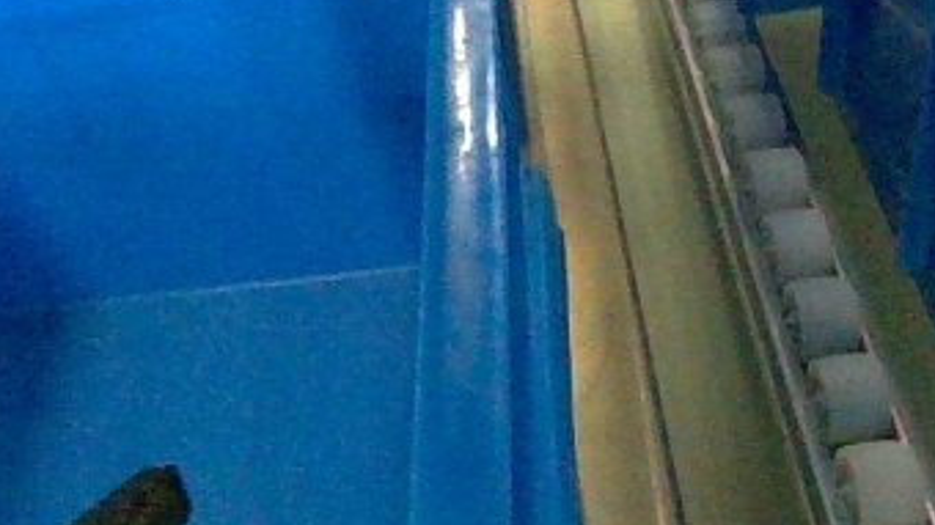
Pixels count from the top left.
- how wide the roller wheels is?
1: 4.7 cm
2: 2.5 cm
3: 8.7 cm
4: 16.2 cm
- 2
